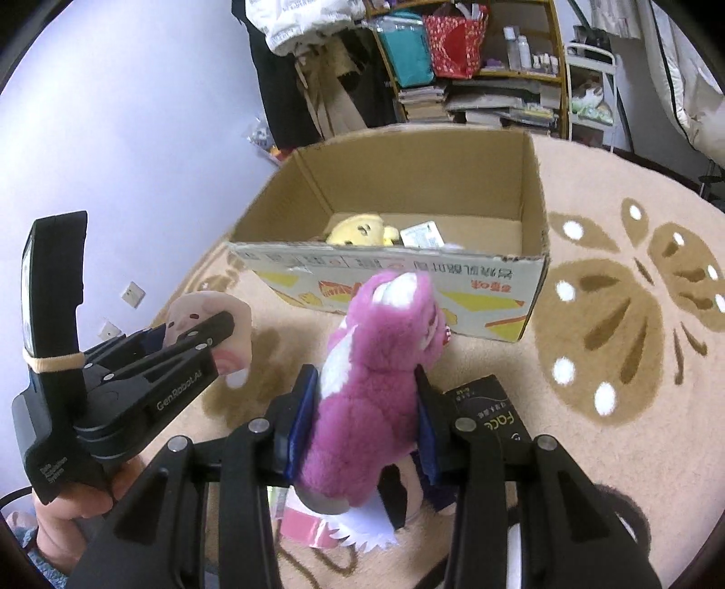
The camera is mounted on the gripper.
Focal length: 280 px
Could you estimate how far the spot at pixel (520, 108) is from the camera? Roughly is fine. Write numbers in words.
Twenty-nine inches
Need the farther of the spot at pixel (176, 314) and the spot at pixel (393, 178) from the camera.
The spot at pixel (393, 178)
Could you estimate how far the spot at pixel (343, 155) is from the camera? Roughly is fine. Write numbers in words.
Eleven inches
